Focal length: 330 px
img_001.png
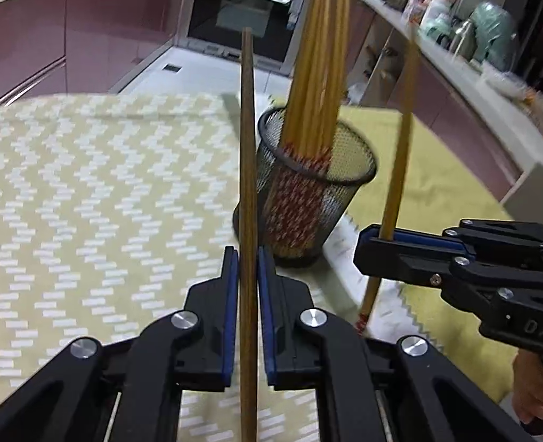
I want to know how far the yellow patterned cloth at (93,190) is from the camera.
around 9.9 in
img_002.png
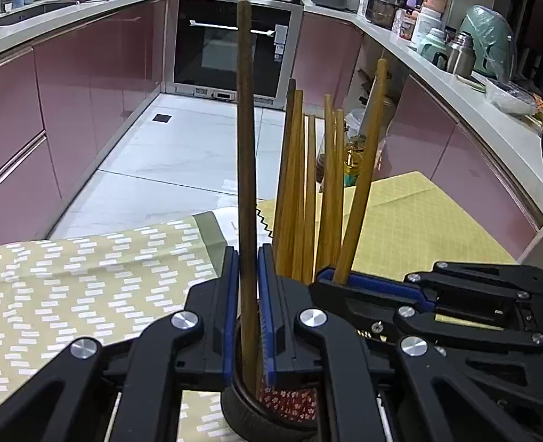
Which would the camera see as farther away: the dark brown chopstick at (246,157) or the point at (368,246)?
the point at (368,246)
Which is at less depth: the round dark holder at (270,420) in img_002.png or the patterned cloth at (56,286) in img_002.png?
the round dark holder
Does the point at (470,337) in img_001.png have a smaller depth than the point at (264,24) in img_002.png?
yes
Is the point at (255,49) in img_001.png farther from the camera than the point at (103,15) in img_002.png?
yes
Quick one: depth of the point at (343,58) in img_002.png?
around 77.2 in
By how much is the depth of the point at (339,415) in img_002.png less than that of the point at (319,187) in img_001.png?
5.8 in
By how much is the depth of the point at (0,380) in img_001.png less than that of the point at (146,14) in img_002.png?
53.9 in
